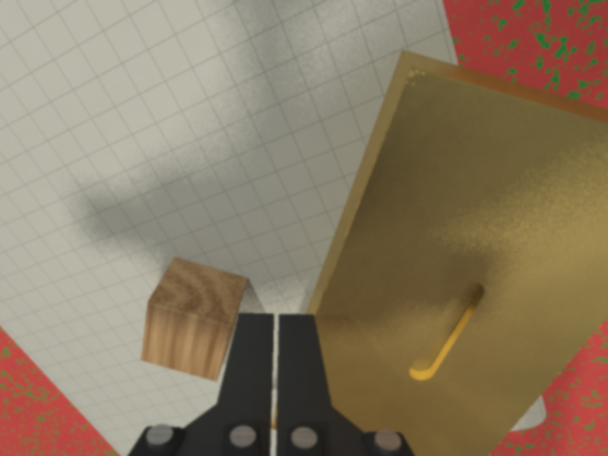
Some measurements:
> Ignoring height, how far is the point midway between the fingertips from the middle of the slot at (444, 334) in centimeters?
6
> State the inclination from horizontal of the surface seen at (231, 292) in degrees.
90
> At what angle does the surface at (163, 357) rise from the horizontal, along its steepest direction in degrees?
0
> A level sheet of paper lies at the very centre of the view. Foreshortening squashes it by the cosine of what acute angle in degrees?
29
